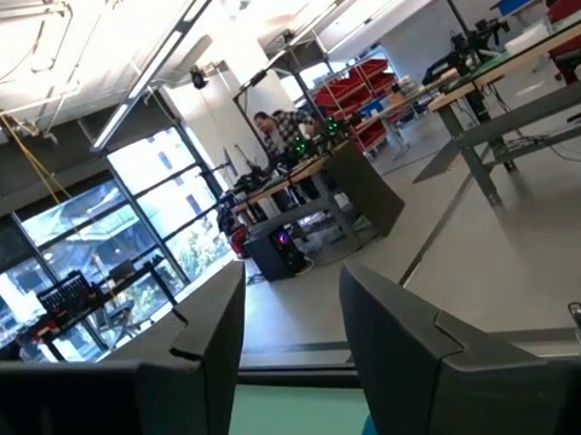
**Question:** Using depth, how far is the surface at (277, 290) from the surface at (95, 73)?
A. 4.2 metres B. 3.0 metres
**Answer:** B

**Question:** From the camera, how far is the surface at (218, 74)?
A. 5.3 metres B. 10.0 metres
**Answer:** A

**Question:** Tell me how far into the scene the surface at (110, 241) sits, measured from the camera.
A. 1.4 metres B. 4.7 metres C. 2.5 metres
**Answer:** B

